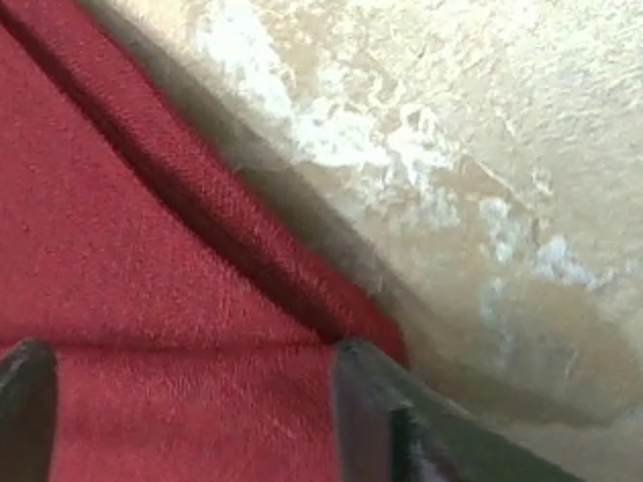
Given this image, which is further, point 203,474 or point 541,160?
point 203,474

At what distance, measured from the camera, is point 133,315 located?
192 mm

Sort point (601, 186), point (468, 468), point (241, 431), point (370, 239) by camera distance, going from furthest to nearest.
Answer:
point (241, 431), point (370, 239), point (601, 186), point (468, 468)

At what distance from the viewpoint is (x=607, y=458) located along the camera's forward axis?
5.39 inches

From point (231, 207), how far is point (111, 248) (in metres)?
0.04

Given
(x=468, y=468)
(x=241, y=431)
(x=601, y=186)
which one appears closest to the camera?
(x=468, y=468)

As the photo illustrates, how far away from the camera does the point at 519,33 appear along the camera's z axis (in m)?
0.13

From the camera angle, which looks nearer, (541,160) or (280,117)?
(541,160)

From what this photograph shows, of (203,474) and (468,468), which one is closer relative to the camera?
(468,468)

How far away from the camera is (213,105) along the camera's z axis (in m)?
0.17

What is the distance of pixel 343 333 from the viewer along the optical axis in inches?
6.26

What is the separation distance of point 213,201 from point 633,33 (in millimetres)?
81

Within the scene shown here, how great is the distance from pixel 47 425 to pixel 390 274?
0.06 meters

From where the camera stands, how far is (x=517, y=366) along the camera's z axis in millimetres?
143

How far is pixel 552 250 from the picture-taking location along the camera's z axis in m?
0.14

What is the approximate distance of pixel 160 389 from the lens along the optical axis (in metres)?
0.19

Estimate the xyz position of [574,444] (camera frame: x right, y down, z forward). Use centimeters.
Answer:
(3.8, 3.1, 14.0)

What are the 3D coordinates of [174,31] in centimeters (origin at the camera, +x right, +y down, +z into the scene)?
(-2.9, -4.1, 17.5)

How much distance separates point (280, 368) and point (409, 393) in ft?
0.17

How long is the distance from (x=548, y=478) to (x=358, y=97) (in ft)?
0.26

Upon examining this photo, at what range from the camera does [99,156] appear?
188mm

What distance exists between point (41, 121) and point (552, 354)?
125 millimetres

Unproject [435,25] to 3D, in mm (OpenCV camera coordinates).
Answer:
(17, -33, 139)
